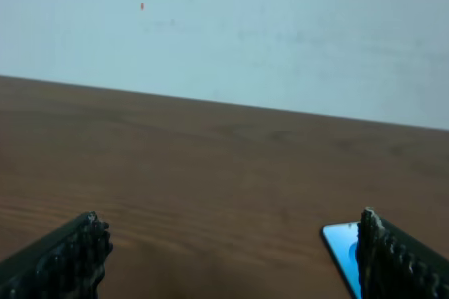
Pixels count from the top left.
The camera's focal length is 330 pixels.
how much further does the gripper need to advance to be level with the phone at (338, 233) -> 19.8 cm.
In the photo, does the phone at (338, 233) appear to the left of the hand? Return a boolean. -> False
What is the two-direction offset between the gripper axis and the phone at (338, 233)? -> Right by 11.5 cm / down by 20.1 cm.
